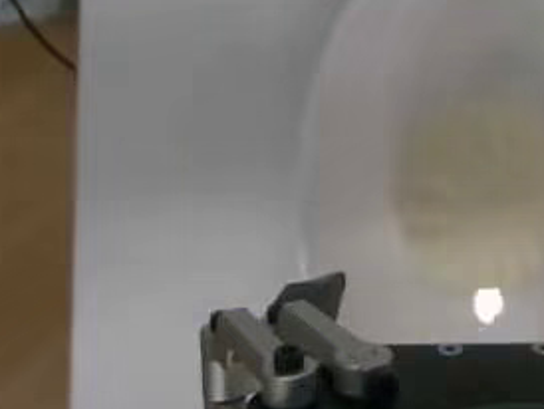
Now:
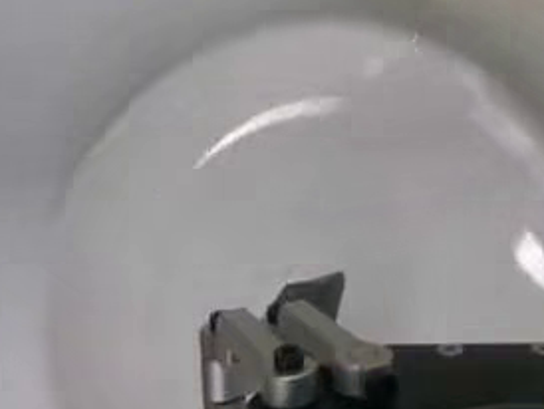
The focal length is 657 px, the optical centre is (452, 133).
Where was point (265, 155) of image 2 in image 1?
[543, 17]
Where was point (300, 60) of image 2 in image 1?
out of view
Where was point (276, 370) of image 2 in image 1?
on the gripper
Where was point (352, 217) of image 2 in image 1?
out of view
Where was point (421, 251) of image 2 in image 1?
out of view
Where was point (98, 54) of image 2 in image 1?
out of view
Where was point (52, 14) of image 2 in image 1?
out of view
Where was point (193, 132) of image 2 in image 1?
out of view
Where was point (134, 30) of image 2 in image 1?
out of view
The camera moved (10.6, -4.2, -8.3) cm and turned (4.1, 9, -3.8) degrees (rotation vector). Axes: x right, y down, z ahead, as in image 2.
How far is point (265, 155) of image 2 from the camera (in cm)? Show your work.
In image 1: (543, 17)
Lens distortion: small
Without the rotation = (543, 17) rotated by (-4.1, -9, 3.8) degrees = (445, 69)
Parallax in x = 445 - 265 = 180 px
Pixels from centre = 445 - 452 = -7 px
Depth = (focal length * move right - pixels from centre * move ahead) / parallax = (657 * 10.6 - (-7) * (-8.3)) / 180 = (6964.2 - 58.1) / 180 = 6906.1 / 180 = 38.4 cm
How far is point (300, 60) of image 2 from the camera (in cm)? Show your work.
In image 1: out of view, so can't triangulate
Depth ≈ 37.6 cm
